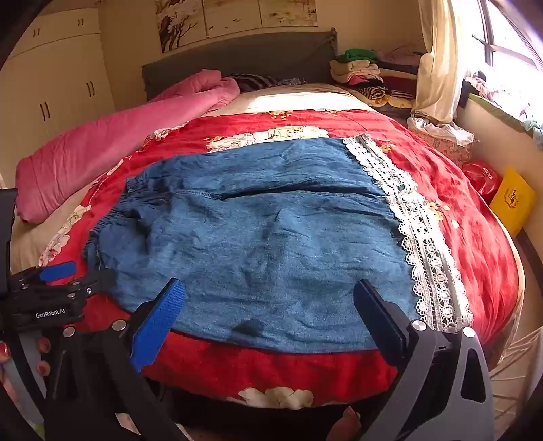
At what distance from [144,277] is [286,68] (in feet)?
7.046

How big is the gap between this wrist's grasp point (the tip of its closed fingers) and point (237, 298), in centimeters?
6.7

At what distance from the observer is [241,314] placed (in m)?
0.170

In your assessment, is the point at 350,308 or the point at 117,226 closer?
the point at 350,308

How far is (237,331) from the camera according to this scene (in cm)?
16.1

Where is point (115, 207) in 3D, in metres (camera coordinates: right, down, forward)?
(-0.276, -0.030, 0.299)

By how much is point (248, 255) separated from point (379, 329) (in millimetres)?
154

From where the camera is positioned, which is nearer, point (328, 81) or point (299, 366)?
point (299, 366)

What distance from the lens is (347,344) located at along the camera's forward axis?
0.150m

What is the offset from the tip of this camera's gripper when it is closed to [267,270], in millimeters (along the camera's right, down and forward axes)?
(-3, 8, 64)

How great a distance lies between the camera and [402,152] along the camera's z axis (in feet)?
1.144

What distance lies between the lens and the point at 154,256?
218mm

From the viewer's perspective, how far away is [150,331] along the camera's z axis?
68mm

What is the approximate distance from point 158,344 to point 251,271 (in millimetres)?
128

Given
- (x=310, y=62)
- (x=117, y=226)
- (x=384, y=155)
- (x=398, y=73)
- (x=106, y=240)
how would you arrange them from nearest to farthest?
(x=106, y=240)
(x=117, y=226)
(x=384, y=155)
(x=398, y=73)
(x=310, y=62)

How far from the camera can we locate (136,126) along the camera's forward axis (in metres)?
0.618

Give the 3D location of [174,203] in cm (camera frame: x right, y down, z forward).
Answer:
(-13.0, -2.7, 26.4)

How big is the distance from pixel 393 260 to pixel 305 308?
0.109m

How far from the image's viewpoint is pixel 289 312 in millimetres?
168

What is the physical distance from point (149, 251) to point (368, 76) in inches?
72.43

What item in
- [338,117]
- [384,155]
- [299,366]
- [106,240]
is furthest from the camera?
[338,117]

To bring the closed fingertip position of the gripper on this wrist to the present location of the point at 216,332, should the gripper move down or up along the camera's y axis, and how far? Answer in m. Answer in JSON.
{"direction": "down", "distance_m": 0.060}

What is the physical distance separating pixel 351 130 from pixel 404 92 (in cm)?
143.8

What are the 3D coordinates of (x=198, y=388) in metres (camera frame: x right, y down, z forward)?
(-0.073, 0.169, 0.155)

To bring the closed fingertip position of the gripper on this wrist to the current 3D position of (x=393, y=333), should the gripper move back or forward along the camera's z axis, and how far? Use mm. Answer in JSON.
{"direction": "back", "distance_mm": 66}

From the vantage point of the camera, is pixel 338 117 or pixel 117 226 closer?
pixel 117 226

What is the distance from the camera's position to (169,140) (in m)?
0.595
